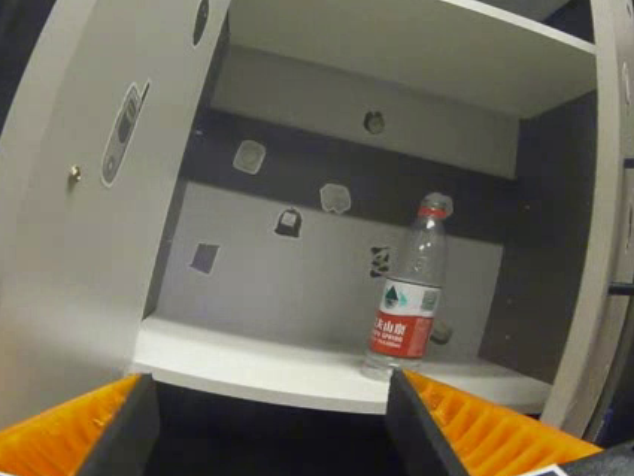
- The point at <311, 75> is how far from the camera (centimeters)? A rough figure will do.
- Roughly 65 centimeters
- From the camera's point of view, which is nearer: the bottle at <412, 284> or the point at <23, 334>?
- The point at <23, 334>
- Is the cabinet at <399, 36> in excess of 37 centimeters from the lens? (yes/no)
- Yes
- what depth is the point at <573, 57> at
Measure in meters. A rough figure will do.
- Roughly 0.48 meters
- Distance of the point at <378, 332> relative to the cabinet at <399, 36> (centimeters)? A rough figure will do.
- Roughly 39 centimeters
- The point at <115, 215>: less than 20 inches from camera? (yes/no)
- Yes
